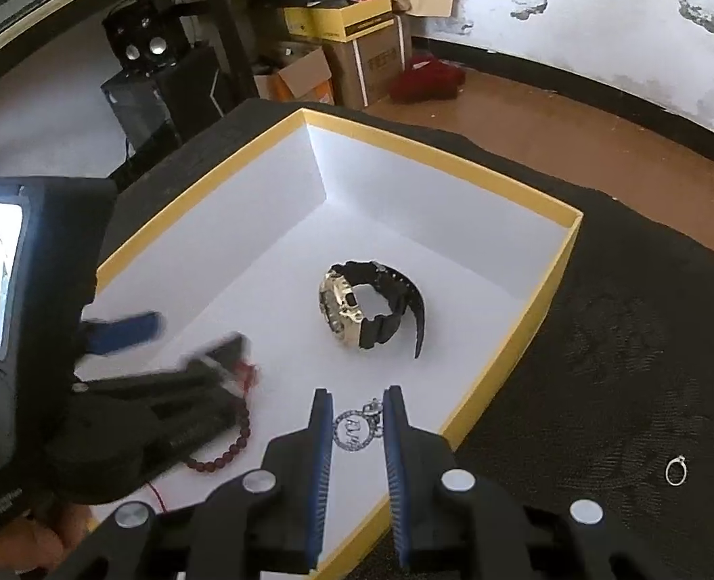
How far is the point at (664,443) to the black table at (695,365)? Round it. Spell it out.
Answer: Eight centimetres.
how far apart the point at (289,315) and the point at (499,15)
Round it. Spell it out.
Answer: One hundred forty-seven centimetres.
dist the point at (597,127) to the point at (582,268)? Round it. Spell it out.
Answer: One hundred seventeen centimetres.
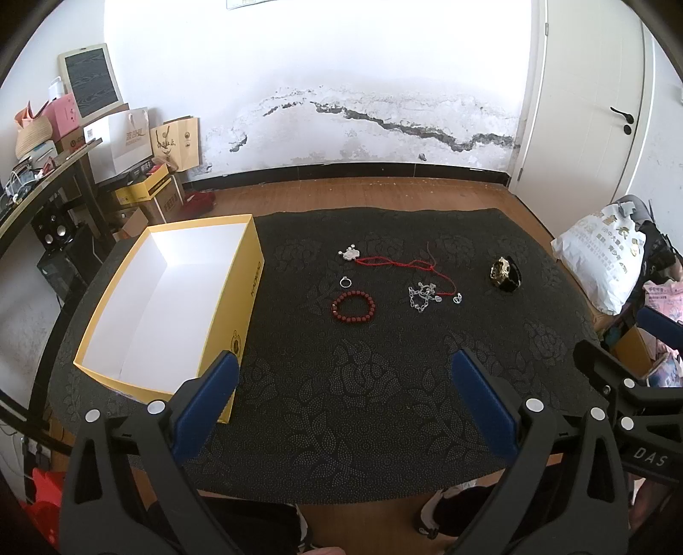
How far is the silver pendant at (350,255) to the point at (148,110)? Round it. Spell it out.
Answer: One hundred eighty-one centimetres.
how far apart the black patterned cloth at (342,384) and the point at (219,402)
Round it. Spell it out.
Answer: Twenty-six centimetres.
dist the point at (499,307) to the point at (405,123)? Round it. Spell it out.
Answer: One hundred forty-seven centimetres.
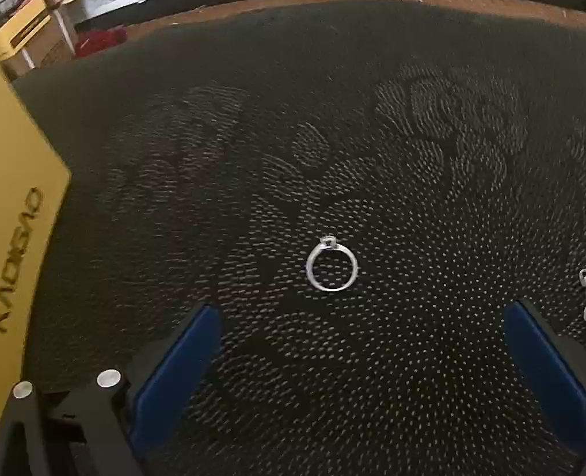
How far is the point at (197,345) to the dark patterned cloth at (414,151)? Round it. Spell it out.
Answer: Thirteen centimetres.
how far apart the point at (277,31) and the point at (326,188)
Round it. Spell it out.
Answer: Fifteen centimetres.
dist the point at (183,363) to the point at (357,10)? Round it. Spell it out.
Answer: Twenty-seven centimetres.
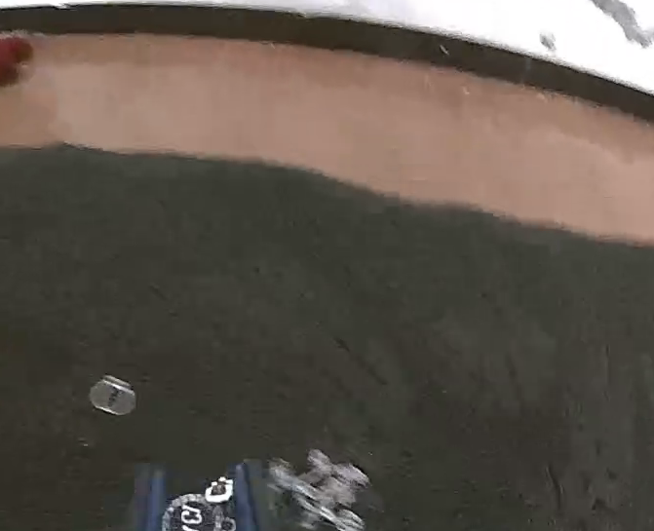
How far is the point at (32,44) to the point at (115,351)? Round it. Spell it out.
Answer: One hundred fifty-five centimetres.
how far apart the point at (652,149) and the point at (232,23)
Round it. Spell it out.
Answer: One hundred twenty-two centimetres.
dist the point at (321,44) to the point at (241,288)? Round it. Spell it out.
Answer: One hundred thirty-two centimetres.
